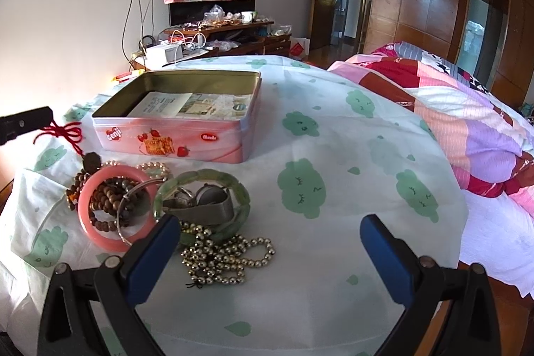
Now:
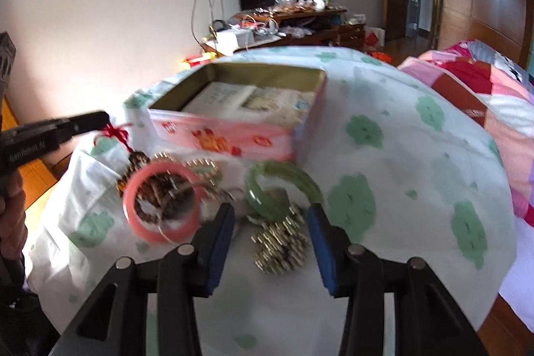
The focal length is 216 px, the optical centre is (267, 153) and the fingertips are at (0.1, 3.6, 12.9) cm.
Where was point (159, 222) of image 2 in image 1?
[118, 228]
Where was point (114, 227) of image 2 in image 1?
[69, 241]
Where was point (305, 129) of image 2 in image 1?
[248, 123]
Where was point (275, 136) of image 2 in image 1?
[222, 130]
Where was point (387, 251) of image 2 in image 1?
[343, 218]
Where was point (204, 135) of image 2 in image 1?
[150, 138]
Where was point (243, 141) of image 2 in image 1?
[189, 139]
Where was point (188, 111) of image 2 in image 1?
[131, 116]
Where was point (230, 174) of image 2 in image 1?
[179, 174]
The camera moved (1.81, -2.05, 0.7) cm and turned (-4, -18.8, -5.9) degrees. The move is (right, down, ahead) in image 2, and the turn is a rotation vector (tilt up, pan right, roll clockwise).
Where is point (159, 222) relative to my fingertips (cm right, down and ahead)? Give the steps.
In image 1: (118, 228)
Lens distortion: too large to triangulate
Depth by eye ≈ 15.1 cm
Right of the camera ≈ -8.7 cm
Down from the camera ≈ 5.5 cm
From the fingertips = (right, down, depth) - fingertips = (-8.7, 5.5, 15.1) - (0.1, 3.6, 12.9) = (-8.8, 1.9, 2.2) cm
If I closed now, would that point be between the fingertips? no
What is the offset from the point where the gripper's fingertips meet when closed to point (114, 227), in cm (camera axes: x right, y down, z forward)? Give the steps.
In image 1: (69, 241)
Lens distortion: too large to triangulate
Depth by eye ≈ 16.0 cm
Right of the camera ≈ -14.7 cm
Down from the camera ≈ 7.1 cm
From the fingertips = (right, down, depth) - fingertips = (-14.7, 7.1, 16.0) - (0.1, 3.6, 12.9) = (-14.8, 3.5, 3.1) cm
If I closed now, would that point be between the fingertips? no
